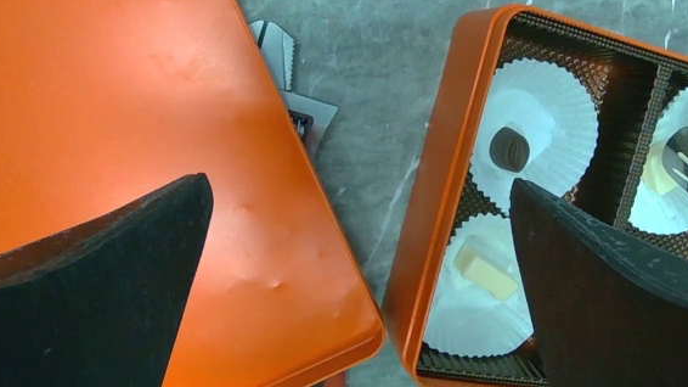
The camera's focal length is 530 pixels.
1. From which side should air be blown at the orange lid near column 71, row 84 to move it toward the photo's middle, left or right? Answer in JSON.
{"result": "left"}
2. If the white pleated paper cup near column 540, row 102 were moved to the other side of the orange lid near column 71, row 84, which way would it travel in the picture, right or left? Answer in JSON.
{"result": "left"}
